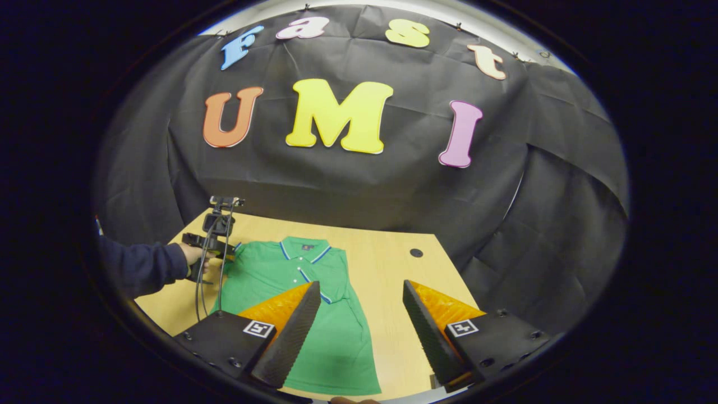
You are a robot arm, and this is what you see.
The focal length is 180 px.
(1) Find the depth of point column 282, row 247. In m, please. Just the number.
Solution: 0.573
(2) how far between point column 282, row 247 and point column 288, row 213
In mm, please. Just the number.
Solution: 204
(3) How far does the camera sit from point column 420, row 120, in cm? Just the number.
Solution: 55.5
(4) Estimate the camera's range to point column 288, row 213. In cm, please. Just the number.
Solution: 72.6
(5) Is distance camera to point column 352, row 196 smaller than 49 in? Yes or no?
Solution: Yes.
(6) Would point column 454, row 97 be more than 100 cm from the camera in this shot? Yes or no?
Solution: No.
